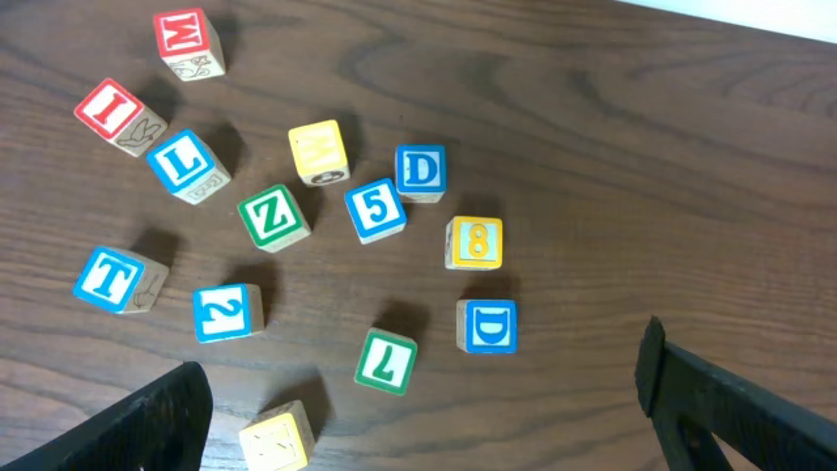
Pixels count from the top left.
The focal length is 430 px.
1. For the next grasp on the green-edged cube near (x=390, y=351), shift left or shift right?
The answer is left.
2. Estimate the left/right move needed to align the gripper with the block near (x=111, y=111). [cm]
That's 18.1 centimeters to the left.
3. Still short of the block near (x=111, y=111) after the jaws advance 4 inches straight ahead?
Yes
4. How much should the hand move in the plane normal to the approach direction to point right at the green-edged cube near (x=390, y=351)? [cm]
You'd move 1.5 centimeters to the left and 9.2 centimeters down.
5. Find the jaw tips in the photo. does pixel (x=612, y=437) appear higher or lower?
In the photo, pixel (x=612, y=437) appears lower than the jaw tips.
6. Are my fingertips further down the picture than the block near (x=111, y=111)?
Yes.
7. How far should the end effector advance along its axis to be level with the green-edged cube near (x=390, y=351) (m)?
0.123 meters.
